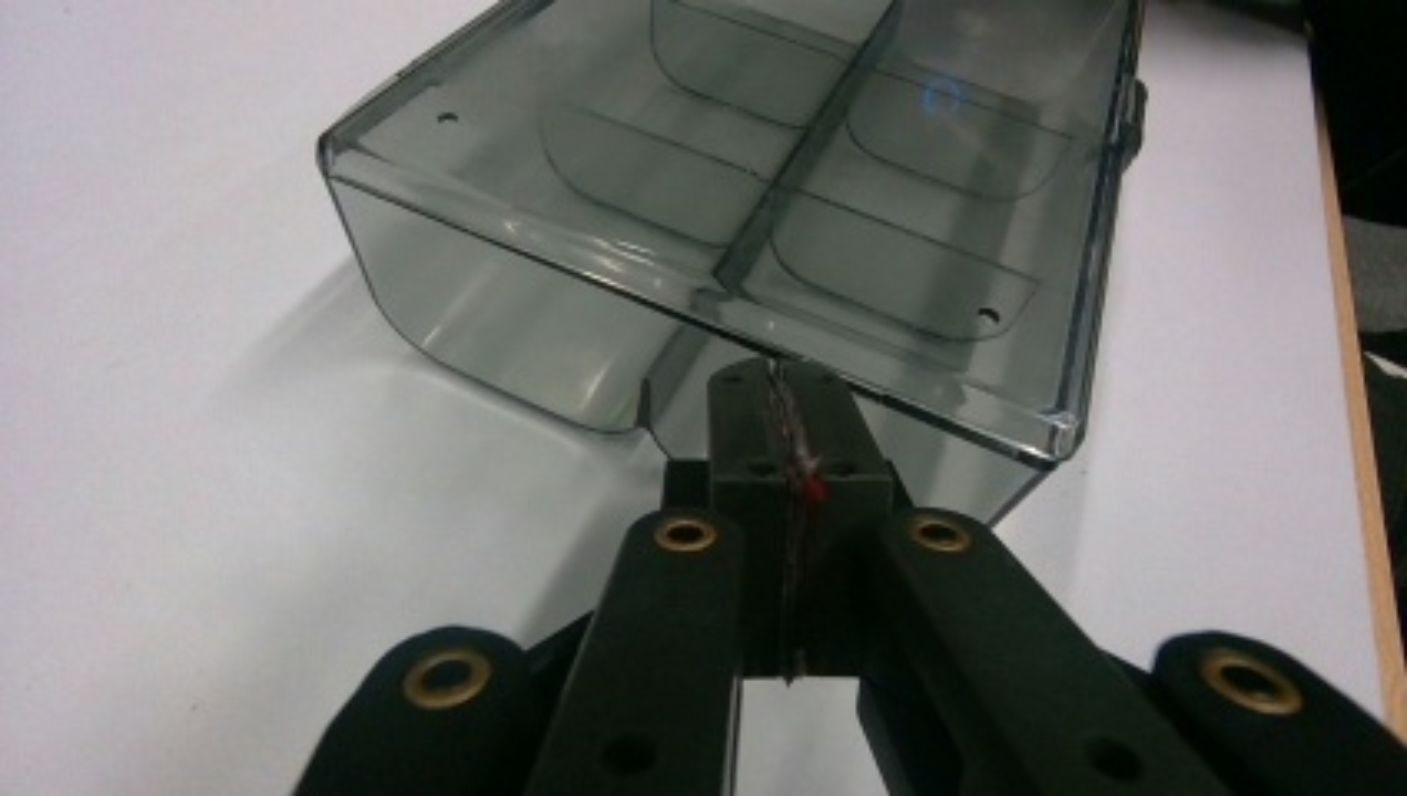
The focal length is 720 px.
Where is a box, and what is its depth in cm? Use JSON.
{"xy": [662, 187], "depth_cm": 19.1}
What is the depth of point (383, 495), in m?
0.134
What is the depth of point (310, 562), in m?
0.125
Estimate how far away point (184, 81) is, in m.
0.200
